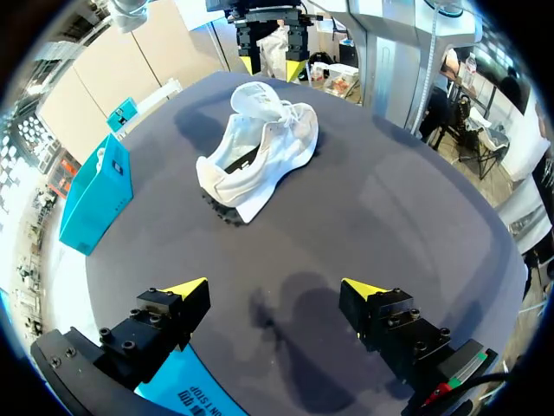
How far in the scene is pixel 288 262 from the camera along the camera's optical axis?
260mm

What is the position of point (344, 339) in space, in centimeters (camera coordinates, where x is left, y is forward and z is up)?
(-9.3, 19.1, -17.2)

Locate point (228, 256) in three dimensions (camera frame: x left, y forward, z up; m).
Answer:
(0.076, 0.281, -0.072)

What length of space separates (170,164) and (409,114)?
3.004ft

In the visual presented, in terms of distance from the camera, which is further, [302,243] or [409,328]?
[302,243]

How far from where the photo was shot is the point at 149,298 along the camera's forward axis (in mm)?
62

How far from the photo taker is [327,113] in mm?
408

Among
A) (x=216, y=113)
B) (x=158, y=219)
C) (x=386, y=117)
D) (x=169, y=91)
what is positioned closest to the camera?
(x=158, y=219)

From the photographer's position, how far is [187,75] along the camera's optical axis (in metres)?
1.526

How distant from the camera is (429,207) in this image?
24.7 centimetres

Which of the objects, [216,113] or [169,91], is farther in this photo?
[169,91]

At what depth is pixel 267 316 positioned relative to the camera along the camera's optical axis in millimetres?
227

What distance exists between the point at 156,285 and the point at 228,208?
212 mm

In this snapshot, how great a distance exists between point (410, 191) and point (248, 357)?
38.5 centimetres

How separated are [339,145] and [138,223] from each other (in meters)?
0.503

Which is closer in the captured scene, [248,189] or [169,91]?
[248,189]

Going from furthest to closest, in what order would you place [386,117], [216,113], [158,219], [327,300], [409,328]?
[386,117] → [216,113] → [158,219] → [327,300] → [409,328]

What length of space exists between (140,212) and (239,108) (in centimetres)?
35.2

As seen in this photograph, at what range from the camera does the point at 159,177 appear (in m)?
0.420

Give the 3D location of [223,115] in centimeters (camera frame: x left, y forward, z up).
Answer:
(16.0, 49.6, 29.8)

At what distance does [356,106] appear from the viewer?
408 mm

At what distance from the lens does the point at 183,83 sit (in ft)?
5.167

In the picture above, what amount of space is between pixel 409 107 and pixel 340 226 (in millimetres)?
689
